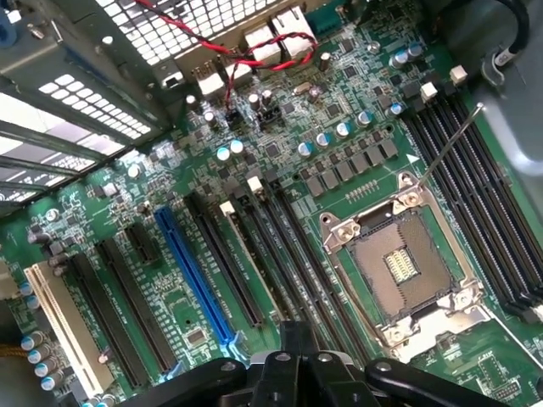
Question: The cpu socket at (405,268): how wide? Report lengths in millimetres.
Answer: 79 mm

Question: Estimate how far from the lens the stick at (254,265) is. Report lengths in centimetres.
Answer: 20.6 cm

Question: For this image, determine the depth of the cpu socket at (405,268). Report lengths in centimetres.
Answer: 21.0 cm

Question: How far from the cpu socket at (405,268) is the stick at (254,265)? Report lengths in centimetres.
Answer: 9.5 cm

